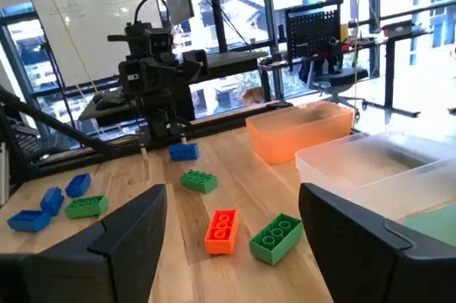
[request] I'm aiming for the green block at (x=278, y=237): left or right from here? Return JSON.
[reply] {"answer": "right"}
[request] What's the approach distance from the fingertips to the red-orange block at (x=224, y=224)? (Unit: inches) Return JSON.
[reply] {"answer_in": 8}
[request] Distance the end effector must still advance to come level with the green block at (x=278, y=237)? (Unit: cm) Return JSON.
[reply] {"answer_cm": 17}
